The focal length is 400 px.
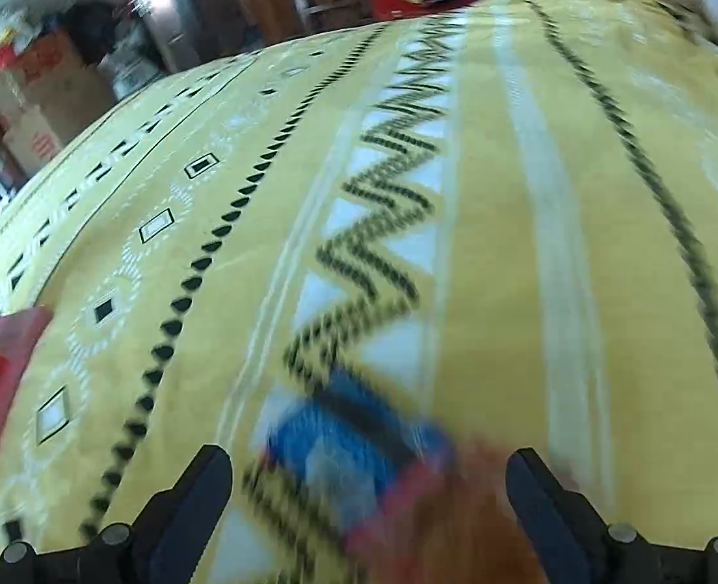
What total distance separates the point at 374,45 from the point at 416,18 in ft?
0.75

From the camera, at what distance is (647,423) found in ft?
0.42

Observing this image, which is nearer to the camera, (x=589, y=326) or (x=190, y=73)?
(x=589, y=326)

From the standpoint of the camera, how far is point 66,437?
0.20m

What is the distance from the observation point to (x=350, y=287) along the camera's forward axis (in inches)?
8.91

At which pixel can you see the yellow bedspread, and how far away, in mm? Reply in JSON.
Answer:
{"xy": [598, 316], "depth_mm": 167}

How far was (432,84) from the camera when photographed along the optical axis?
39.9 centimetres

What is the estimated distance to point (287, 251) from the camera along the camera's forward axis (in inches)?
10.33

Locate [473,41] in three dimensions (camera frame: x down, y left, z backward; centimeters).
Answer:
(-38.7, -16.7, -50.3)

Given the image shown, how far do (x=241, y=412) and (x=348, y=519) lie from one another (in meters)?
0.08

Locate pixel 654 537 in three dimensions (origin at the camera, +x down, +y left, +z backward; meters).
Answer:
(0.087, -0.112, -0.097)

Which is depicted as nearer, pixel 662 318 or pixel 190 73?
pixel 662 318

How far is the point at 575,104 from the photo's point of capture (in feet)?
0.98

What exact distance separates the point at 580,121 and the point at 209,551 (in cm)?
39.0

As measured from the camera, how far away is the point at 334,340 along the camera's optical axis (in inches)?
8.06

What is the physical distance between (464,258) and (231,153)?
0.29 m

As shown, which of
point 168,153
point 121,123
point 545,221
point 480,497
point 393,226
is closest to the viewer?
point 480,497

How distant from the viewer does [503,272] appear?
0.20m
